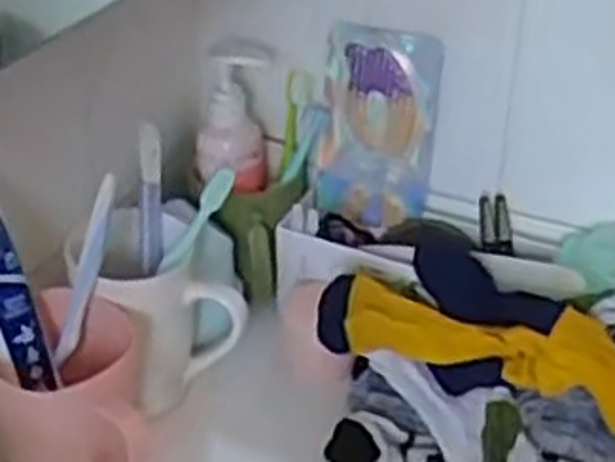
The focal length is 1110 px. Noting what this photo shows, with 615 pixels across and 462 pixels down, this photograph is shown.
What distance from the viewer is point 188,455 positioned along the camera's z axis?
2.340 feet

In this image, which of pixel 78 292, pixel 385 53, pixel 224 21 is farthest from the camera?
pixel 224 21

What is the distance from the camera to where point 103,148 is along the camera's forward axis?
0.782 m

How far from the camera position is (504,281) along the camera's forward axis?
704 mm

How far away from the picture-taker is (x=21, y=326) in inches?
24.43

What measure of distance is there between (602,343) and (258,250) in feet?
0.814

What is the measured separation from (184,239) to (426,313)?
15.4cm

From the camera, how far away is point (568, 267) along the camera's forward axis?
0.713 meters

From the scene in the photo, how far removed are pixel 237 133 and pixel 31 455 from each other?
0.267 meters

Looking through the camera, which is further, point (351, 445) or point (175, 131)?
point (175, 131)

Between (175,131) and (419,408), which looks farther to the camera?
(175,131)

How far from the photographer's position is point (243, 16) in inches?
32.67

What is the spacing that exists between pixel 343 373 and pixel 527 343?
6.10 inches

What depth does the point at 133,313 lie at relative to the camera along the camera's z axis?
64.4cm

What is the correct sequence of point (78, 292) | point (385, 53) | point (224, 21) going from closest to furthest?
point (78, 292), point (385, 53), point (224, 21)

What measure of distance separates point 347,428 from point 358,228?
0.162 metres

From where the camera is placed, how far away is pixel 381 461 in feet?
2.185

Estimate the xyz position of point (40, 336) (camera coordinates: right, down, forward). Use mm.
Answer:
(-153, 60, 629)

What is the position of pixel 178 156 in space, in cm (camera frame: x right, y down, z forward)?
(-9.3, -5.4, 79.9)

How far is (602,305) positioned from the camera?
0.664m

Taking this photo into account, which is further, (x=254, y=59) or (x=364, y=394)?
(x=254, y=59)

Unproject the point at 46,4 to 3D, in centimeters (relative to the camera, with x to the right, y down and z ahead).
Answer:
(-20.7, -18.0, 87.3)

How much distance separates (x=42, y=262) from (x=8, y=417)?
0.140 metres
